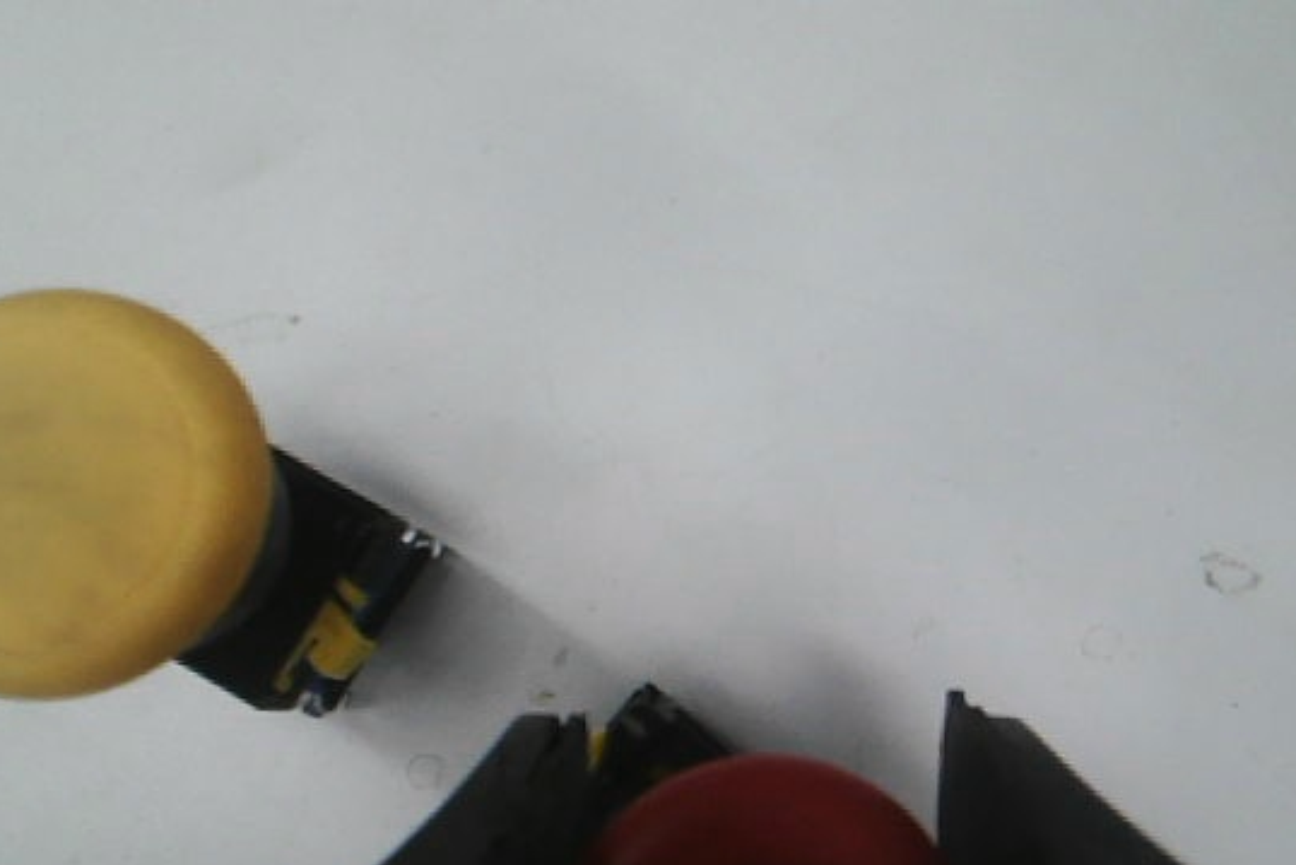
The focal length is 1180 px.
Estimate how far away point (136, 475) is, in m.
0.107
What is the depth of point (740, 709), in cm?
18.0
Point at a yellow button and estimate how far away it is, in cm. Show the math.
Pixel: (126, 451)
Edges: (128, 302), (128, 678)
Apparent size = 678 - 302 = 376 px
Real size ≈ 3.5 cm
Distance from the camera = focal length · real size / apparent size = 1180 · 3.5 / 376 = 11.0 cm
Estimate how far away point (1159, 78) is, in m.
0.202
